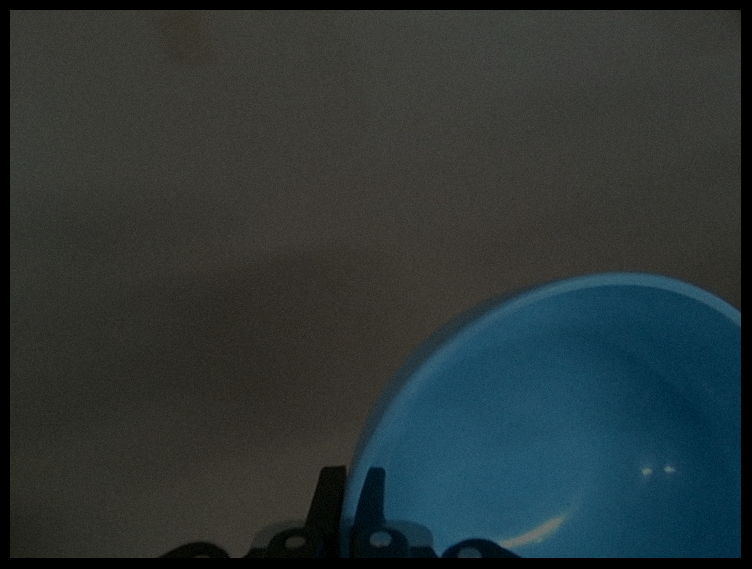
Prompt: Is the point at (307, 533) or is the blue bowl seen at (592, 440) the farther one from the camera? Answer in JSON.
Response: {"result": "blue bowl seen at (592, 440)"}

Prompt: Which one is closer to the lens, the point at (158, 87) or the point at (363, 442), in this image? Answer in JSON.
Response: {"result": "point at (363, 442)"}

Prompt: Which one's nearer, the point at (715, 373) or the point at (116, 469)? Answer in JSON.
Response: {"result": "point at (715, 373)"}

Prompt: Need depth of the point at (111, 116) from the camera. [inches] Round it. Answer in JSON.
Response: {"result_in": 13}

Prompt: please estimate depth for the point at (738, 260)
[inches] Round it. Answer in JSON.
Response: {"result_in": 18}

